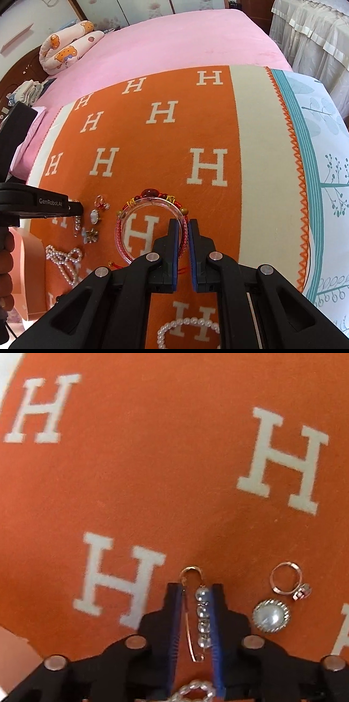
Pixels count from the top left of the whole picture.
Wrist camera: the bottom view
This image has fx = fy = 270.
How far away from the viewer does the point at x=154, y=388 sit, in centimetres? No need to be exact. 13
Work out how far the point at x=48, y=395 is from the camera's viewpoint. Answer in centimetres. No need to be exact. 14
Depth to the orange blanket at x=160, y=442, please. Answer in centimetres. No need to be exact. 13
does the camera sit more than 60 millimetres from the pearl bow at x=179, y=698 Yes
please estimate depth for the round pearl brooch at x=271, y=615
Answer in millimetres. 127
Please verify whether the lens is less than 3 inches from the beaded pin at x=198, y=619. No
